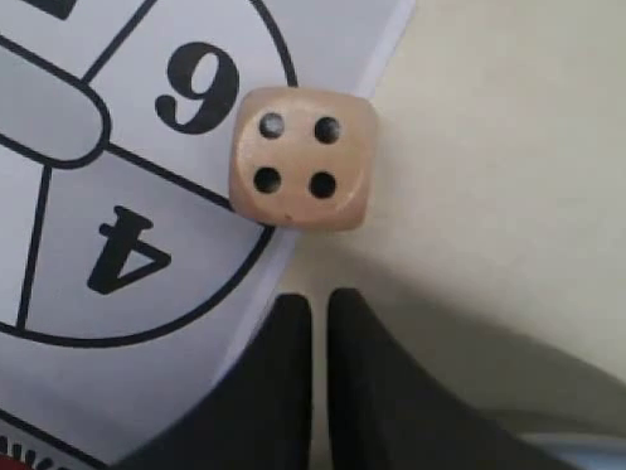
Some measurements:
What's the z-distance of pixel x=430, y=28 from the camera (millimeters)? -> about 150 millimeters
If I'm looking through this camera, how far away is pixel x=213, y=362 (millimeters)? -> about 162 millimeters
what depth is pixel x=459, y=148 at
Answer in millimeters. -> about 153 millimeters
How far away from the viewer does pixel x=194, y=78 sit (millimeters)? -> about 154 millimeters
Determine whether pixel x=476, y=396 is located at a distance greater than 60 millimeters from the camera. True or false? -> true
